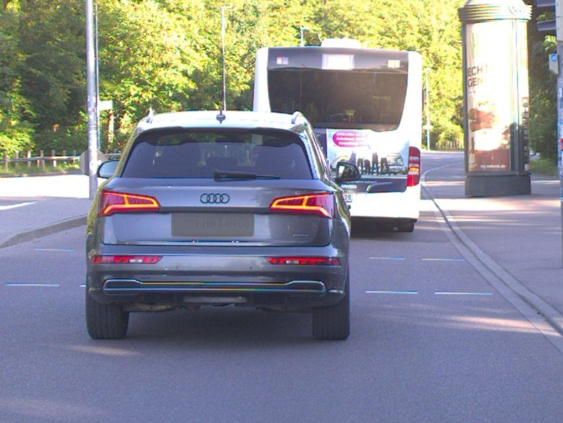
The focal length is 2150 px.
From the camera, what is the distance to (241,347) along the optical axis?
14.5m

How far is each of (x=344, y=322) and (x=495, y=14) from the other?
35.3 metres

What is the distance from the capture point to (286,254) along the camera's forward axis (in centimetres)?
1416

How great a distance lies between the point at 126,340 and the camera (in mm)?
14948

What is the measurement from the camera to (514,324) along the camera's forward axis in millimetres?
16242

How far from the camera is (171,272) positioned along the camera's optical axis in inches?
557

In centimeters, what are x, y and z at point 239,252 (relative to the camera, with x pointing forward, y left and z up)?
(1413, 28, -27)

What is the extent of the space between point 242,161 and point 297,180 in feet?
1.34

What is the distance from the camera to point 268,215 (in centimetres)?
1410

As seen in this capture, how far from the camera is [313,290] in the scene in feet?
46.6

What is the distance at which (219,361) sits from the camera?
13603 millimetres

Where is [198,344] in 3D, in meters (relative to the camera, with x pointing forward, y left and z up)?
(14.57, 0.56, -0.89)

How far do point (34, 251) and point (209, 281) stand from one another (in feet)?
36.5

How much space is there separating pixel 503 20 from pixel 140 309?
116ft

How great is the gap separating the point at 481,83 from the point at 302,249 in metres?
36.2

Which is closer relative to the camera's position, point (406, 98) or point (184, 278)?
point (184, 278)

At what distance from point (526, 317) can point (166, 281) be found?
153 inches

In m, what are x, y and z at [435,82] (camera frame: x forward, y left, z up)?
(31.20, -2.25, 1.85)

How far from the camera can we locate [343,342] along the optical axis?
581 inches

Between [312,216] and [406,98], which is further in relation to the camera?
[406,98]
